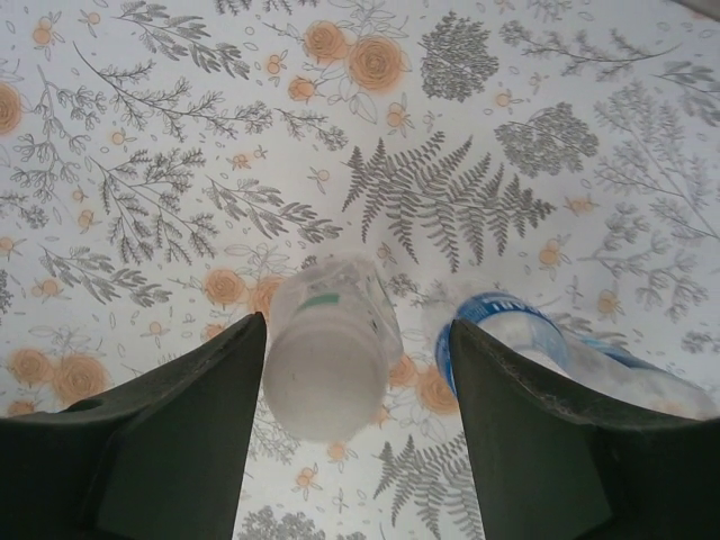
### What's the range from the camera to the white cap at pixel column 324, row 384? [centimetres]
14.9 centimetres

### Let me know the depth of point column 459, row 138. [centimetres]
32.9 centimetres

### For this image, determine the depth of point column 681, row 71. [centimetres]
32.1 centimetres

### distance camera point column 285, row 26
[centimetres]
32.7 centimetres

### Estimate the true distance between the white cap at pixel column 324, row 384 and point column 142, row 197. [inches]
10.4 inches

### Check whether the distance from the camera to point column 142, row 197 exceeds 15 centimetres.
yes

